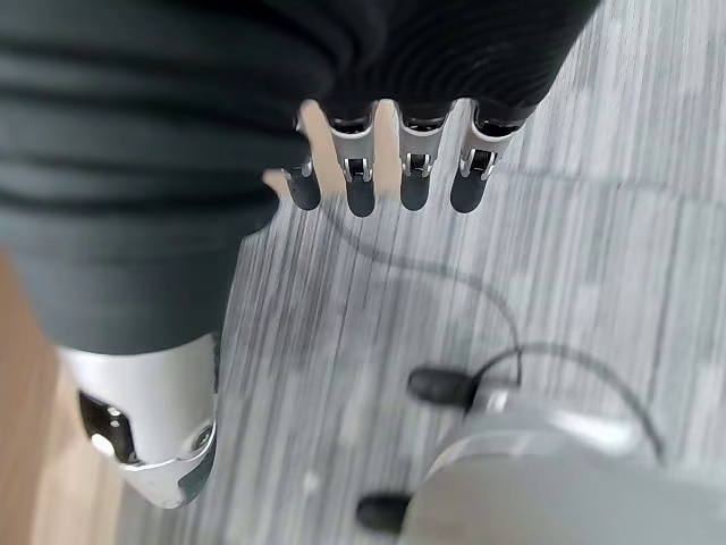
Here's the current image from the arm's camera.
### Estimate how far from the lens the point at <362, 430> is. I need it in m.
0.605 metres, roughly.

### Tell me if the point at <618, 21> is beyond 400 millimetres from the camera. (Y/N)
Y

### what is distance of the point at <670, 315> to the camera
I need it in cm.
Roughly 55.1 centimetres from the viewpoint.

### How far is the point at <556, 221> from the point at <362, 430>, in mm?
Roughly 469 millimetres in a straight line.

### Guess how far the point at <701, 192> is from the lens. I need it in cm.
It's about 55.7 centimetres away.

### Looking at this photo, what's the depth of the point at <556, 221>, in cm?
The point at <556, 221> sits about 58.3 centimetres away.

